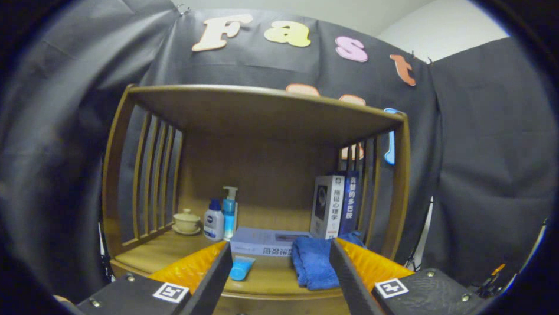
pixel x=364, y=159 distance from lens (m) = 0.455
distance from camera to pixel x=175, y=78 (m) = 0.676
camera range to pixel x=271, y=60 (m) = 0.759
